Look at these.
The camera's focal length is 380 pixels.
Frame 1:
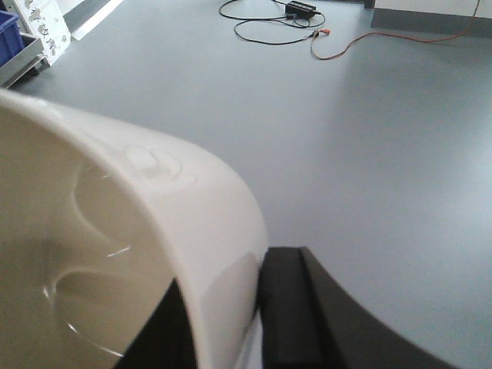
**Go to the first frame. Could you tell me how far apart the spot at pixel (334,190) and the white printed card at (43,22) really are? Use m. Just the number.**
1.75

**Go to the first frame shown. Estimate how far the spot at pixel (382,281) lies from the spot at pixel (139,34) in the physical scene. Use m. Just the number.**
1.89

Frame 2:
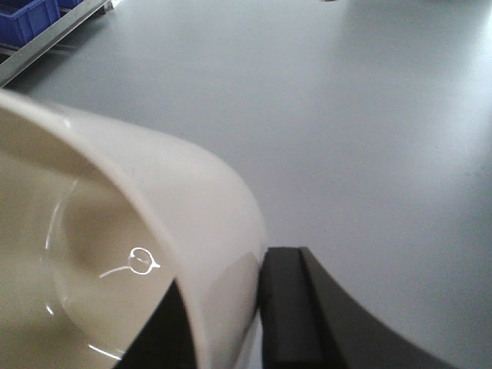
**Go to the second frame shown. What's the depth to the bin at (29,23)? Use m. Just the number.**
1.84

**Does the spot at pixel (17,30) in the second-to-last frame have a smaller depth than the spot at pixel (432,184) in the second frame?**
No.

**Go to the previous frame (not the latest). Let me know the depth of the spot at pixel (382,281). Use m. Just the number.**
1.16

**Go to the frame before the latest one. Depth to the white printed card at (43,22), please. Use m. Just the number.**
2.03

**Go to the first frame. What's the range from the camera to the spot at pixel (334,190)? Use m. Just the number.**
1.40

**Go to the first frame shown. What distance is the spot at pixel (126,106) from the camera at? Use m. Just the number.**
1.81

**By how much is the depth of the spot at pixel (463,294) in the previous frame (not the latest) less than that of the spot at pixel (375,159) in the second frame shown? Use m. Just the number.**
0.39

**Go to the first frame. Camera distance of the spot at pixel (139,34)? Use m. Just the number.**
2.26

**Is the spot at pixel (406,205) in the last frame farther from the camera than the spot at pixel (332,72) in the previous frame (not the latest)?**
No.

